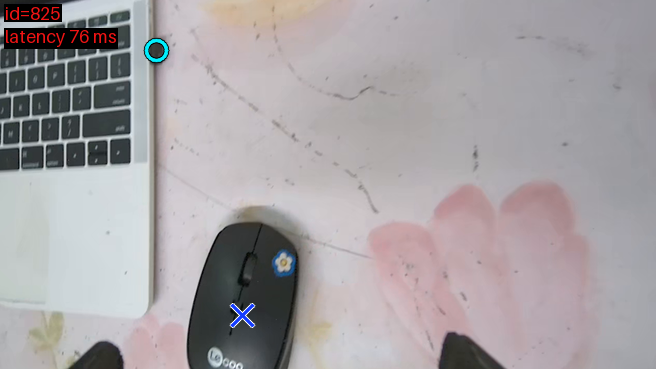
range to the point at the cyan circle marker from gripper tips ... 7.9 inches
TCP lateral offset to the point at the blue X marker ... Left by 0.8 inches
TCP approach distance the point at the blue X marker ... 2.8 inches
